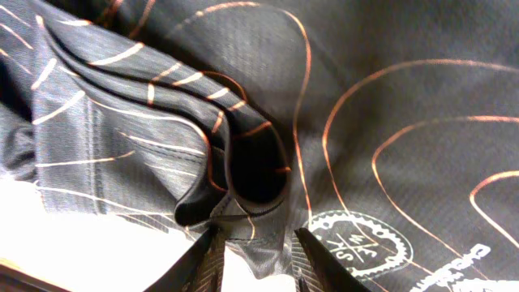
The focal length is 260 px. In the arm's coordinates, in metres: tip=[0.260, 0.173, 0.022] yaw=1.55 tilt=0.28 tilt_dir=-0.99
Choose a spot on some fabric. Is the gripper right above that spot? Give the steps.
Fabric: at (263, 118)
Going straight down, the gripper lands at: (263, 219)
Offset right in the picture: about -0.004 m
Offset up in the picture: about 0.038 m
Picture right, in the arm's axes = (cos(yaw), sin(yaw)) = (cos(1.55), sin(1.55)) = (0.021, 1.000)
Picture up, in the arm's axes = (-sin(yaw), cos(yaw)) = (-1.000, 0.021)
Move = offset right * picture right + offset up * picture up = -0.004 * (0.021, 1.000) + 0.038 * (-1.000, 0.021) = (-0.038, -0.003) m
Goal = tip + move = (0.260, 0.173) + (-0.038, -0.003) = (0.222, 0.170) m
Distance to move = sqrt((-0.038)^2 + (-0.003)^2) = 0.038 m
Lined up (within 0.02 m)? 0.038 >= 0.02, so no
